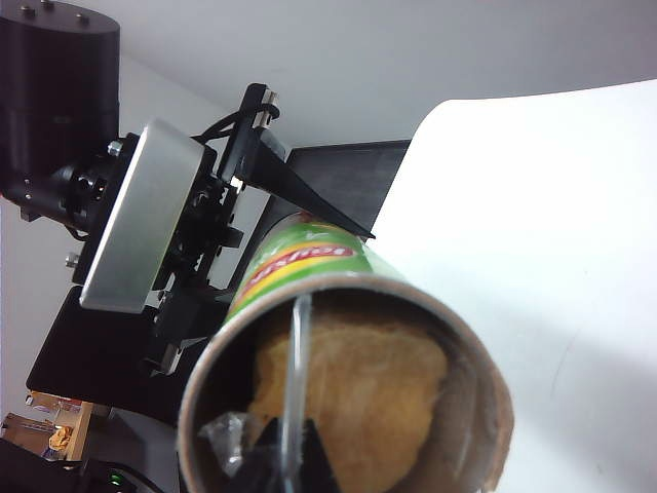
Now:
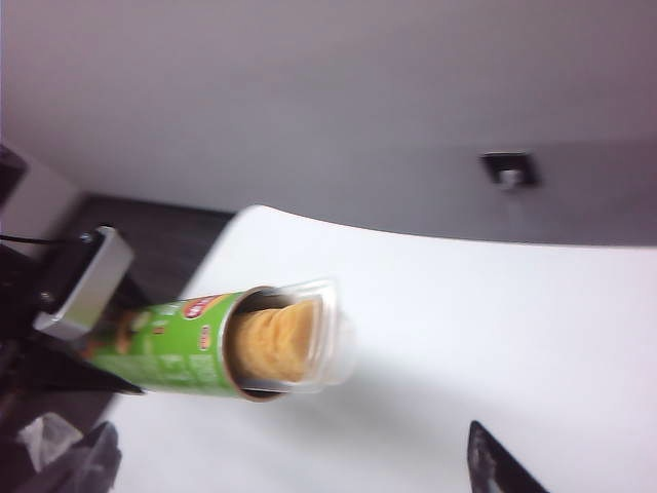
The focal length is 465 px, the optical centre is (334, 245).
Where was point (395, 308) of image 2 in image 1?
[615, 201]
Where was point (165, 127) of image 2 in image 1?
[334, 62]
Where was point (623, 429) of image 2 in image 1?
out of view
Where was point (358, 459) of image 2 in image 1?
[572, 387]
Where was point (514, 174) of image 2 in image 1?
out of view
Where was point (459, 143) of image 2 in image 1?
out of view
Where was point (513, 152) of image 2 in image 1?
out of view
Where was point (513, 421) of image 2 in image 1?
out of view
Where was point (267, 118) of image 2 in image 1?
[434, 21]
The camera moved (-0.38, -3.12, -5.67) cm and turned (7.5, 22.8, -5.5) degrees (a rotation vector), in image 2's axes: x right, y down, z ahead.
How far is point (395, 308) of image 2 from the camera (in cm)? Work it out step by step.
In image 1: (615, 201)
Lens distortion: small
With the camera's turn undone = (615, 201) rotated by (-7.5, -22.8, 5.5) degrees = (402, 280)
Parallax in y = 280 − 308 = -28 px
Pixels from centre = 280 − 245 = 35 px
Depth = (focal length × move down − pixels from centre × move ahead) ÷ parallax = (465 × (-3.12) − 35 × (-5.67)) ÷ (-28) = (-1450.8 − (-198.45)) ÷ (-28) = -1252.35 ÷ (-28) = 44.7 cm
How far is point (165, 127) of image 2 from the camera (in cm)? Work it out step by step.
In image 1: (334, 62)
Lens distortion: small
With the camera's turn undone = (334, 62) rotated by (-7.5, -22.8, 5.5) degrees = (159, 111)
Parallax in y = 111 − 127 = -16 px
Pixels from centre = 111 − 245 = -134 px
Depth = (focal length × move down − pixels from centre × move ahead) ÷ parallax = (465 × (-3.12) − (-134) × (-5.67)) ÷ (-16) = (-1450.8 − 759.78) ÷ (-16) = -2210.58 ÷ (-16) = 138.2 cm
